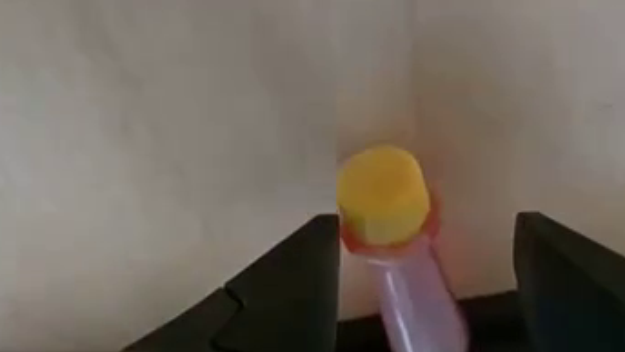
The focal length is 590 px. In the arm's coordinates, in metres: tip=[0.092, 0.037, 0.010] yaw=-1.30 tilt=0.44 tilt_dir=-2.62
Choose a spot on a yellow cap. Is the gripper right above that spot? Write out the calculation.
Yellow cap: pixel (384, 193)
Where the gripper would land: (421, 219)
Gap right in the picture ≈ -0.007 m
Gap up in the picture ≈ 0.005 m
Picture right, in the arm's axes = (cos(yaw), sin(yaw)) = (cos(-1.30), sin(-1.30)) = (0.267, -0.964)
Picture up, in the arm's axes = (-sin(yaw), cos(yaw)) = (0.964, 0.267)
Move = gap right × picture right + gap up × picture up = -0.007 × (0.267, -0.964) + 0.005 × (0.964, 0.267) = (0.003, 0.008) m
New position = tip + move = (0.092, 0.037) + (0.003, 0.008) = (0.095, 0.045) m
Length of the move = √(0.003² + 0.008²) = 0.009 m
Lined up (within 0.02 m)? 0.009 < 0.02, so yes
